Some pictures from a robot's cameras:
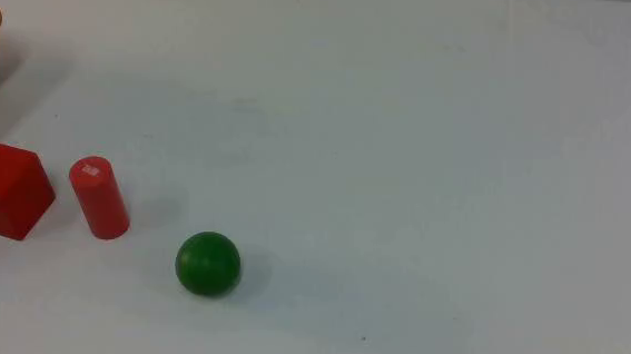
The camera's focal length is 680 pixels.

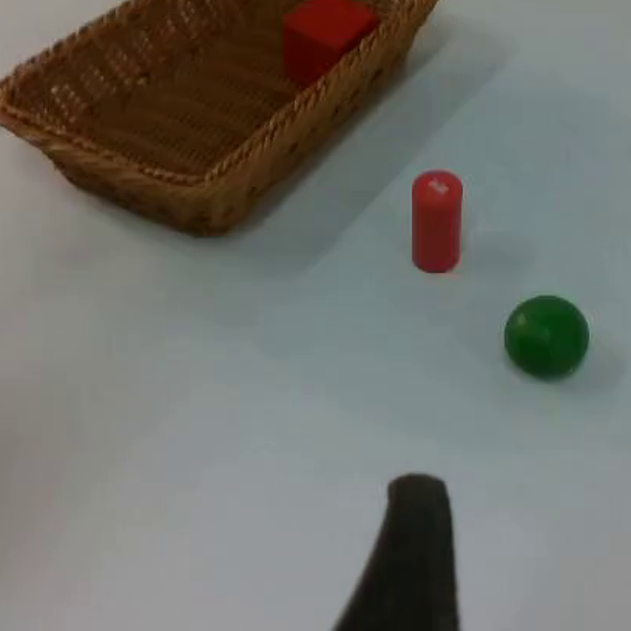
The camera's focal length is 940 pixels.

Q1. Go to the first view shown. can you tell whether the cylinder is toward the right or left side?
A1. left

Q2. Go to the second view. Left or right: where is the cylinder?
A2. right

